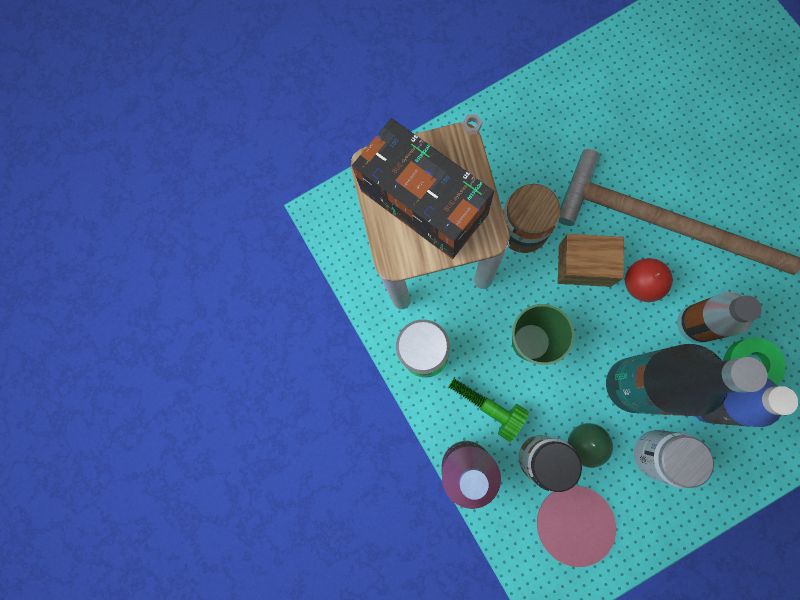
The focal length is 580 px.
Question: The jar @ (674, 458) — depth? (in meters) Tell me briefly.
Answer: That's 0.679 metres.

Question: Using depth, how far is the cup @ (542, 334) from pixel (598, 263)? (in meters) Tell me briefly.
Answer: Roughly 0.123 metres.

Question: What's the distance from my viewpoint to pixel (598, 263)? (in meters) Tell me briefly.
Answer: 0.768 metres or so.

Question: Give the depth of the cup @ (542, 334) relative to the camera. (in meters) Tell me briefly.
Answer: 0.810 metres or so.

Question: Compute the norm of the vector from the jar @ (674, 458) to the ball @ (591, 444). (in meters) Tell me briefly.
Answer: Somewhere around 0.095 metres.

